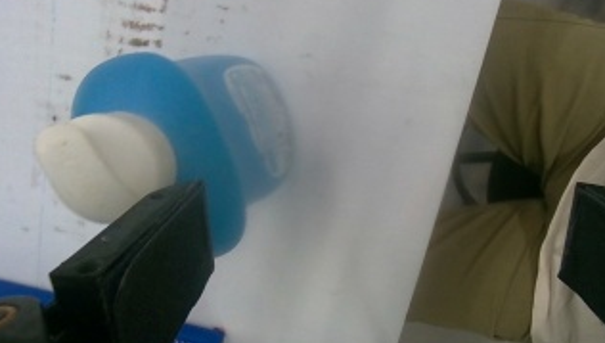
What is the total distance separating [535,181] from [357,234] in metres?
0.307

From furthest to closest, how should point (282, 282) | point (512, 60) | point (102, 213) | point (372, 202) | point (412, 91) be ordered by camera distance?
point (512, 60)
point (282, 282)
point (372, 202)
point (412, 91)
point (102, 213)

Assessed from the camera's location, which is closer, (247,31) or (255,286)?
(247,31)

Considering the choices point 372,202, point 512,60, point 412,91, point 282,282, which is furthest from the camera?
point 512,60

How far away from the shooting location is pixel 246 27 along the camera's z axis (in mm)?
295

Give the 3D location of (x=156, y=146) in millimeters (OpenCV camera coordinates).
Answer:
(-42, -7, 126)

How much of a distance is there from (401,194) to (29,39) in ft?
0.950

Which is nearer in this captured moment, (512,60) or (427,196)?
(427,196)

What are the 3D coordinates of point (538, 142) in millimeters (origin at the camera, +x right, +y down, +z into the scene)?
(258, -31, 429)

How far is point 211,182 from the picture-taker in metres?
0.148

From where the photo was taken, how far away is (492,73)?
0.407 meters

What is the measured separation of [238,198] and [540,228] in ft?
1.375

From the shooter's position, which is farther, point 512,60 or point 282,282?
point 512,60

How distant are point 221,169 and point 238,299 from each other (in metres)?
0.218

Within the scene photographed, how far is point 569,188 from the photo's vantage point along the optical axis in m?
0.404

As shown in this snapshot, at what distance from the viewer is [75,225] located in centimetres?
34.3

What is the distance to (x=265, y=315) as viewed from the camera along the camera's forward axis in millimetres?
344

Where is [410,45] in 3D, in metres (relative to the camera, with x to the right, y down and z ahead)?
(0.076, -0.089, 0.285)

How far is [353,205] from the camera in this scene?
316 millimetres

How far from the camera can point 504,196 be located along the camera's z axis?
1.694ft

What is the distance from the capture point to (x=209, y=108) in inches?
6.04

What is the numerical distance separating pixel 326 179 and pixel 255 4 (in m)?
0.133

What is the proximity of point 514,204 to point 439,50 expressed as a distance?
29.2 centimetres
